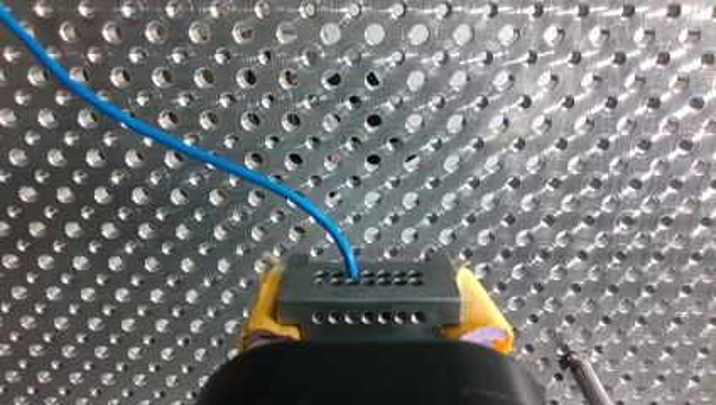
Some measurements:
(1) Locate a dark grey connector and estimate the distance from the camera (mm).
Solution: (368, 299), 116 mm
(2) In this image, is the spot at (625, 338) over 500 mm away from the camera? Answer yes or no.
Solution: no
